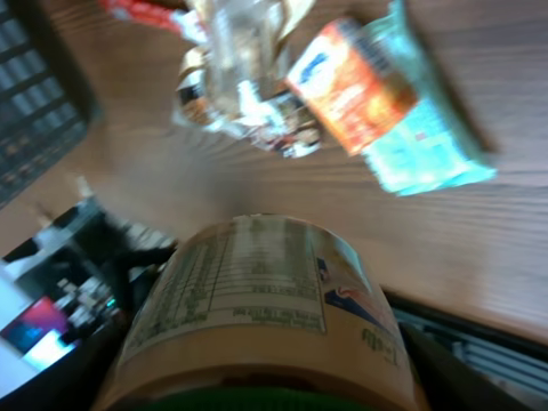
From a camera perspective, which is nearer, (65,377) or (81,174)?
(65,377)

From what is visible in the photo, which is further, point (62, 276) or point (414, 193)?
point (62, 276)

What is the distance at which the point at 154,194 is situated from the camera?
0.64 m

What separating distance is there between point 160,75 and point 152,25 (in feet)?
0.19

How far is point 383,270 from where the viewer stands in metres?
0.41

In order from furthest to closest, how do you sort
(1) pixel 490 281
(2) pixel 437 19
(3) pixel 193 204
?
(3) pixel 193 204 → (1) pixel 490 281 → (2) pixel 437 19

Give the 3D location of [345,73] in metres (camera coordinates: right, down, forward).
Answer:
(0.045, -0.083, 0.234)

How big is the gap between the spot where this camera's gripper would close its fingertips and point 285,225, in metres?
0.03

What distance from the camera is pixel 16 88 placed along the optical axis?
0.46 m

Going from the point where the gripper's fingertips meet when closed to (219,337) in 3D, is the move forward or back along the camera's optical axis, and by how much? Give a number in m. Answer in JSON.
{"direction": "back", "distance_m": 0.031}

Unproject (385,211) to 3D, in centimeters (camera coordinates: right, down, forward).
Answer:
(10.5, 0.6, 35.2)

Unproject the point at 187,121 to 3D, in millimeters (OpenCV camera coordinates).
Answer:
(-81, -79, 347)

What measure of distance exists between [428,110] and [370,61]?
5.2cm

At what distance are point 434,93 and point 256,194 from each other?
0.26 meters

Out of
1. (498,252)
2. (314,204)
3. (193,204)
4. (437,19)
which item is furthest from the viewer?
(193,204)

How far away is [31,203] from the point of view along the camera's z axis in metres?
0.88

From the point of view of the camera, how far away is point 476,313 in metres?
0.37

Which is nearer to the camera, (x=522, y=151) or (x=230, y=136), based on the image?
(x=522, y=151)

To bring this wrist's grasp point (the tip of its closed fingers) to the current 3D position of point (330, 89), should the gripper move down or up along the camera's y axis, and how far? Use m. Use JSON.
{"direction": "up", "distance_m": 0.111}

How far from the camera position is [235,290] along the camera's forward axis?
0.07m

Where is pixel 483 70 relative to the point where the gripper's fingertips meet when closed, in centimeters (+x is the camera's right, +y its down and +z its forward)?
(13.1, -11.8, 13.3)

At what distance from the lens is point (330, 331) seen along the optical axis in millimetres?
66

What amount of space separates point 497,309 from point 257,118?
28.5 cm

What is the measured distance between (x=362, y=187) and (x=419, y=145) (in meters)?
0.09

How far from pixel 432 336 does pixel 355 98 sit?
0.30 metres

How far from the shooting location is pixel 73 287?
108.24 inches

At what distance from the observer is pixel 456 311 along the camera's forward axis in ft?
1.26
